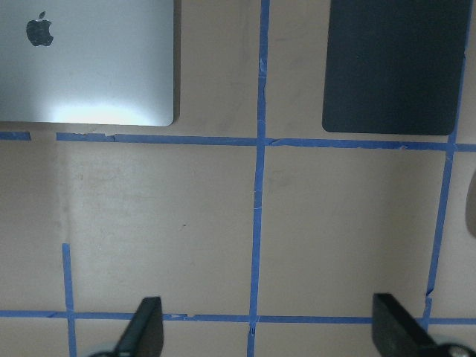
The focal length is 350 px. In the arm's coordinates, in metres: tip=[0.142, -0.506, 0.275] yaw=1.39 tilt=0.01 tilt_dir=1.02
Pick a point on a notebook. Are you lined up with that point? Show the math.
Notebook: pixel (90, 60)
Where the gripper would land: (247, 198)
Error right in the image ~ -0.177 m
Error up in the image ~ 0.170 m
Image right, in the arm's axes = (cos(yaw), sin(yaw)) = (cos(1.39), sin(1.39)) = (0.180, 0.984)
Image up, in the arm's axes = (-sin(yaw), cos(yaw)) = (-0.984, 0.180)
Move = error right * image right + error up * image up = -0.177 * (0.180, 0.984) + 0.170 * (-0.984, 0.180) = (-0.199, -0.144) m
Goal = tip + move = (0.142, -0.506) + (-0.199, -0.144) = (-0.057, -0.650) m
Length of the move = sqrt((-0.199)**2 + (-0.144)**2) = 0.246 m
Lined up (within 0.02 m)? 0.246 >= 0.02, so no
